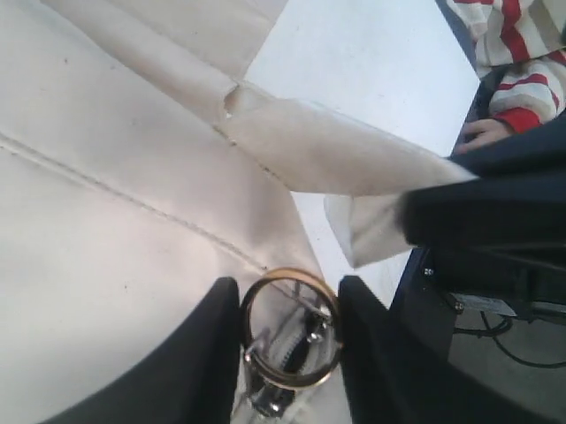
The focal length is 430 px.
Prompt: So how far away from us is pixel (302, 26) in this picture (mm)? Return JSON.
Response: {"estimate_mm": 409}

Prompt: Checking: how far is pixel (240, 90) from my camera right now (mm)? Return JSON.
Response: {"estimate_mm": 225}

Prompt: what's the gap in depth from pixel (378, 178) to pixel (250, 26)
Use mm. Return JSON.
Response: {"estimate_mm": 102}

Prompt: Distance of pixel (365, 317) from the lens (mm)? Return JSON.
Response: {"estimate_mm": 91}

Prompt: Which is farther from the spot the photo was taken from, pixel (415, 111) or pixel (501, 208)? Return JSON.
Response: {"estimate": "pixel (415, 111)"}

